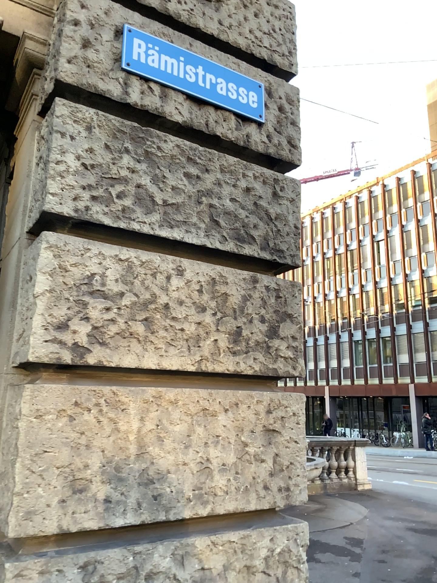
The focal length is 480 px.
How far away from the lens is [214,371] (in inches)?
73.9

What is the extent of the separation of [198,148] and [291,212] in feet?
1.72

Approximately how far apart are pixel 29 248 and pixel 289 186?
1.19 m

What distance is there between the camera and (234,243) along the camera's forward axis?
2.04 m

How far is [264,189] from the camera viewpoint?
218 centimetres

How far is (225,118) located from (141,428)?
135cm

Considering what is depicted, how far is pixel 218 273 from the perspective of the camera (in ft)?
6.49

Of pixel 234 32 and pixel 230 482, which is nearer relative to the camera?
pixel 230 482

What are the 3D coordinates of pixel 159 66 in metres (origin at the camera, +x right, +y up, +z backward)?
(-0.24, 0.90, -1.99)

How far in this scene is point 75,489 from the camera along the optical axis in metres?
1.51

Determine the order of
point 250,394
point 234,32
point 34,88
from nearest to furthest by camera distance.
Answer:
point 250,394, point 34,88, point 234,32

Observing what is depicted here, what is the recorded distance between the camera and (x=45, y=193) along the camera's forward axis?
165 cm

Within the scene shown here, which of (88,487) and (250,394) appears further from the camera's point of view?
(250,394)

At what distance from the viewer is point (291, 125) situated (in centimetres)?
232

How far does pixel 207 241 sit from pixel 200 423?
718mm

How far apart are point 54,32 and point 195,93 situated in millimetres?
594

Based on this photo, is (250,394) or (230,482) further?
(250,394)

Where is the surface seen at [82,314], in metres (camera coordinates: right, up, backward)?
(-0.46, -0.10, -1.63)

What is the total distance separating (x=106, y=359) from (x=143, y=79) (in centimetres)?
112

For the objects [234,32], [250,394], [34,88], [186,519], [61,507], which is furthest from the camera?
[234,32]

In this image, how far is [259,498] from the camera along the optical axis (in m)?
1.87

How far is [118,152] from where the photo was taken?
6.02 feet

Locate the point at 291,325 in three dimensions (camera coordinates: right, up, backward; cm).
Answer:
(32, -18, -210)
